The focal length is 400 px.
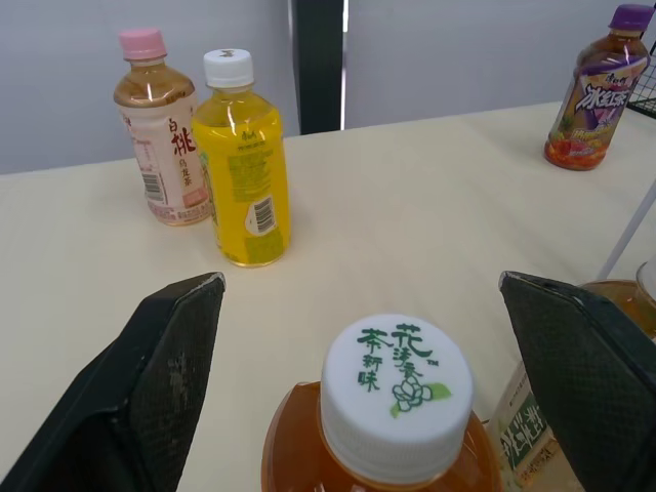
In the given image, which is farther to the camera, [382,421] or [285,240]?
[285,240]

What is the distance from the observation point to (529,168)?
0.45 metres

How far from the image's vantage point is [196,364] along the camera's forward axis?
80 mm

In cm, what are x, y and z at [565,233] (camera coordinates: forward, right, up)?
(35.6, 21.0, 1.3)

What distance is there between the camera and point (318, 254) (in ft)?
1.11

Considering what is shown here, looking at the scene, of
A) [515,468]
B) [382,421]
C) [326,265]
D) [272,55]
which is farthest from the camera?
[272,55]

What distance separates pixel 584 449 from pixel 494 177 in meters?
0.40

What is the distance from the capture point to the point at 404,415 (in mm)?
71

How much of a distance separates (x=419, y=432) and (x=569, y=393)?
0.03 m

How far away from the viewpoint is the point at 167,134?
0.32 m

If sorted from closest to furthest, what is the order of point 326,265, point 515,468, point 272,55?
point 515,468 → point 326,265 → point 272,55

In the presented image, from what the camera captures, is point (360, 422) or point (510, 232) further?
point (510, 232)

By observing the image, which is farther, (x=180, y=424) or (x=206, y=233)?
(x=206, y=233)

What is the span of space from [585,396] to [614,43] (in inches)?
17.02

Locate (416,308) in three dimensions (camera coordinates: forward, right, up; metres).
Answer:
(0.291, 0.063, -0.043)

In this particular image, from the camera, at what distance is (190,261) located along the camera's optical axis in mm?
333

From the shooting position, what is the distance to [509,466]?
0.17 m

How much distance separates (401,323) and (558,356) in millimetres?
31

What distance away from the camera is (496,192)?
0.41m

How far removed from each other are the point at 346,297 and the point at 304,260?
2.09 inches

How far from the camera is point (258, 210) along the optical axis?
11.49 inches

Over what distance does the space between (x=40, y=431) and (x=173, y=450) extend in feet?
0.07

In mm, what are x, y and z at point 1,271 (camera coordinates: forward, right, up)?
(323, -266, -19)
